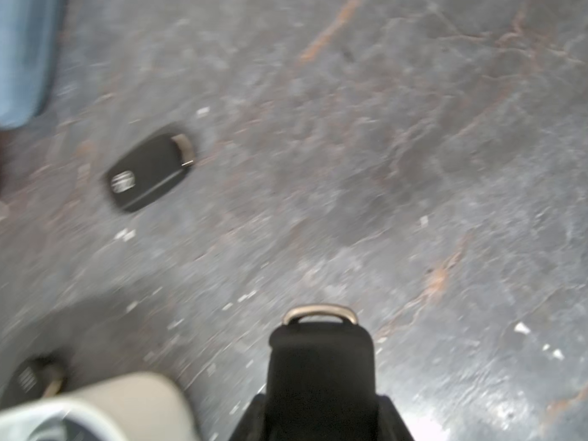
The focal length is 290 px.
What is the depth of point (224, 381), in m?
0.212
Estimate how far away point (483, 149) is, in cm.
18.0
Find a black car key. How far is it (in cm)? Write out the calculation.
Position in the image: (153, 167)
Edges: (112, 196), (190, 142)
Apparent size = sqrt((190 - 112)^2 + (196 - 142)^2) = 95 px
Actual size: about 6.6 cm
Distance = focal length * actual size / apparent size = 290 * 6.6 / 95 = 20.1 cm
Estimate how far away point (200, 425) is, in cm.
21.6
